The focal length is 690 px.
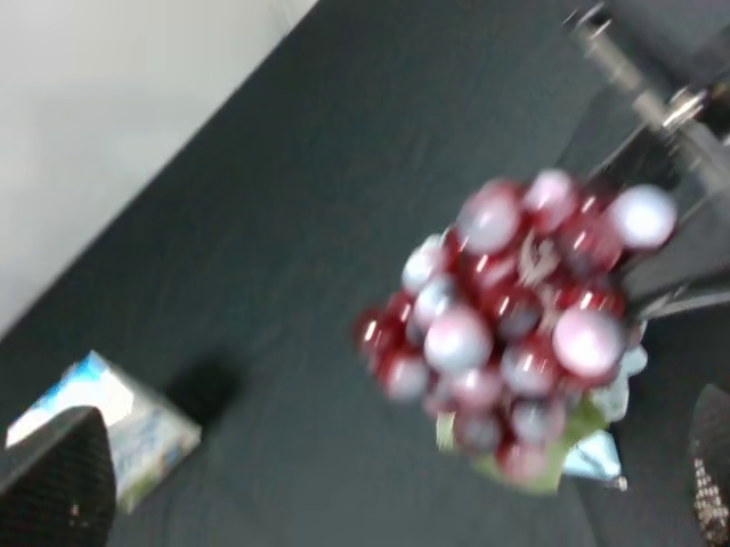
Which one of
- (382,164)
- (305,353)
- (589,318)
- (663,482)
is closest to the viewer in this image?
(589,318)

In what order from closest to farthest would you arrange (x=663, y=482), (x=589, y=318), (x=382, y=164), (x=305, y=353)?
(x=589, y=318)
(x=663, y=482)
(x=305, y=353)
(x=382, y=164)

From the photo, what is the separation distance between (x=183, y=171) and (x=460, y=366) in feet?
1.41

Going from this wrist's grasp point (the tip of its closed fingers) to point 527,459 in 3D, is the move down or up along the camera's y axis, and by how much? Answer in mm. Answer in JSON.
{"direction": "down", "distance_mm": 24}

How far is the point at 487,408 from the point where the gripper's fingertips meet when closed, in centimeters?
8.7

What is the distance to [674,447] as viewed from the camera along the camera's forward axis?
1.439 feet

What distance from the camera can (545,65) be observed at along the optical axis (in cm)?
57.1

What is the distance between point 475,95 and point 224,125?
210 mm

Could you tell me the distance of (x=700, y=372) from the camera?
0.46 m

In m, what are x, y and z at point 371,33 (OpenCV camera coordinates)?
(0.000, -0.212, 0.604)

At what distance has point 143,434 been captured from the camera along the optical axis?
0.42 m

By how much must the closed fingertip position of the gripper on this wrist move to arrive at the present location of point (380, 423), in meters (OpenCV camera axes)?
(0.003, 0.067, 0.340)

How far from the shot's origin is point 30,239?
57.2 cm

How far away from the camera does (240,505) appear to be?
0.45 meters

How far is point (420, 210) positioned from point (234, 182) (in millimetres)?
153

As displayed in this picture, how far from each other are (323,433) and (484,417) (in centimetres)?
27.5

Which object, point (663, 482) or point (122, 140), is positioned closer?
point (663, 482)

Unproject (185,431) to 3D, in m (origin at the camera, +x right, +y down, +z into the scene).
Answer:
(-0.121, 0.100, 0.452)

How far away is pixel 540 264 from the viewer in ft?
0.65

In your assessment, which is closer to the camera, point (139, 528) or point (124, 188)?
point (139, 528)

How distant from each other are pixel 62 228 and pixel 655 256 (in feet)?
1.70

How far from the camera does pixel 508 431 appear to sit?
0.685 feet

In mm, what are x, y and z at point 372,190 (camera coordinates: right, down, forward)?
(1, -68, 539)

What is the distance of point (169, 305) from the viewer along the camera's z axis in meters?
0.52

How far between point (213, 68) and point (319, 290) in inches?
9.78

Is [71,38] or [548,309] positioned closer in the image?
[548,309]

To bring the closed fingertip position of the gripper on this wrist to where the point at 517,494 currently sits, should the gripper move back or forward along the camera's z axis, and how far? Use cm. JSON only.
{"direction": "back", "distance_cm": 3.2}
